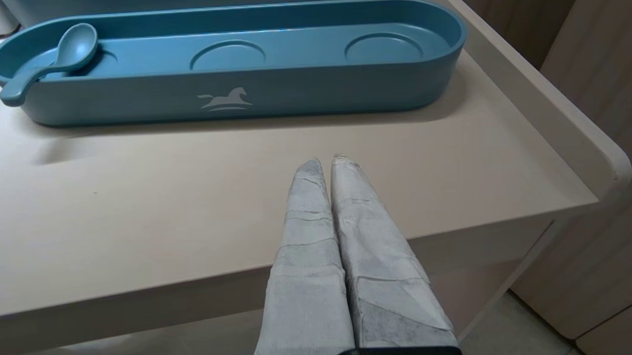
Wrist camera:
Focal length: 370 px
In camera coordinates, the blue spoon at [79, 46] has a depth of 35 cm.
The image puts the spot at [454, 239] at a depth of 26 cm.
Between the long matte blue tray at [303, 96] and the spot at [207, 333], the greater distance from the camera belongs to the spot at [207, 333].
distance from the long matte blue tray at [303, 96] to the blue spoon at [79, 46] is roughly 23 cm
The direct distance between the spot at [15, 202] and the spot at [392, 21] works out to 36 cm.
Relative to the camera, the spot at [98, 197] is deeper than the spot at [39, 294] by 5 cm.
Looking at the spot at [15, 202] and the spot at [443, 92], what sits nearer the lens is the spot at [15, 202].
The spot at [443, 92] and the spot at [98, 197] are 30 cm apart.
